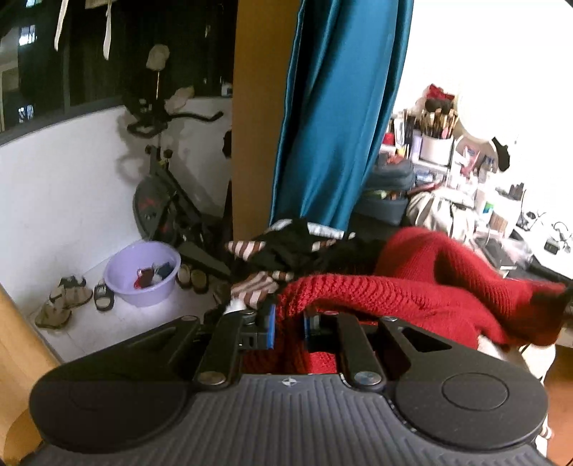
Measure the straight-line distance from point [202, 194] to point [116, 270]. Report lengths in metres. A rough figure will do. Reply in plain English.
It comes to 0.7 m.

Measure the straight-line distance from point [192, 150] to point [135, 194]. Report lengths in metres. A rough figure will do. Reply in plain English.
It comes to 0.5 m.

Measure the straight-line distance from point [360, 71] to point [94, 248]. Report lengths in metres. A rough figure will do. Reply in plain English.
It comes to 1.8 m.

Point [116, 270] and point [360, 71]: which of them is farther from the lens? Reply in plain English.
I think point [116, 270].

